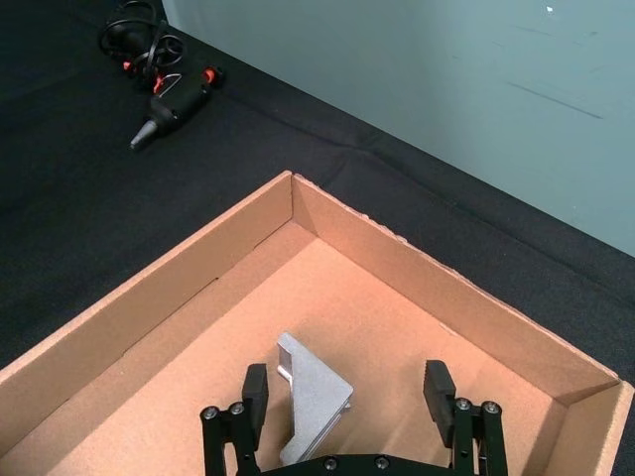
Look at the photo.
Give me the depth of the surface at x=131, y=240.
a. 166 millimeters
b. 248 millimeters
c. 369 millimeters
b
farther from camera: the surface at x=166, y=365 than the surface at x=249, y=397?
a. Yes
b. No
a
Estimate how far from the lens the surface at x=347, y=234 is.
a. 430 millimeters
b. 235 millimeters
c. 128 millimeters
b
